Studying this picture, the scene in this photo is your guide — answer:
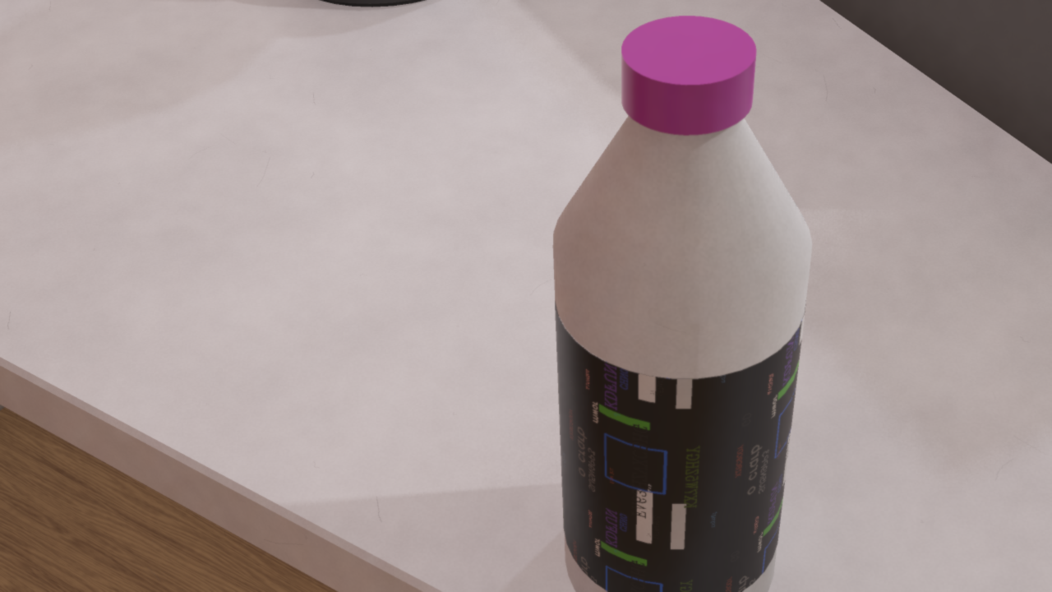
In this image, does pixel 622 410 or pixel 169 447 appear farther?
pixel 169 447

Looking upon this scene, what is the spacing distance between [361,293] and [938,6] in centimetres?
28.3

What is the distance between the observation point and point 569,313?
13.30 inches

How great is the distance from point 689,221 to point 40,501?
1468 mm

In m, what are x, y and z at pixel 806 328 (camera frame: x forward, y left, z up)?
(0.495, -0.101, -0.012)

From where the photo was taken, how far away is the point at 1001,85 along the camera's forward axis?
1.892 feet

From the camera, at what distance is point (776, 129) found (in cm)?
59.2

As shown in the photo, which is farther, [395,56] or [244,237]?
[395,56]

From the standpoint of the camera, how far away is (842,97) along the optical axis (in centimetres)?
60.9

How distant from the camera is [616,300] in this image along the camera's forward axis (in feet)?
1.051

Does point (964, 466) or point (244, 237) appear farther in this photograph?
point (244, 237)

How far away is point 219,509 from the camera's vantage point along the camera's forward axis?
466 mm

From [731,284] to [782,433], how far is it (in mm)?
62

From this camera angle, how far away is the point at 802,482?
0.440 meters

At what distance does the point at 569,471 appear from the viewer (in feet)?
1.239

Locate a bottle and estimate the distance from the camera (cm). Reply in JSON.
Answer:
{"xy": [678, 328], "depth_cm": 31.8}

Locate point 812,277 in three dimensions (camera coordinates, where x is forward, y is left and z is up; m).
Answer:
(0.516, -0.108, 0.007)

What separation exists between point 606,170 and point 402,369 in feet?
0.609
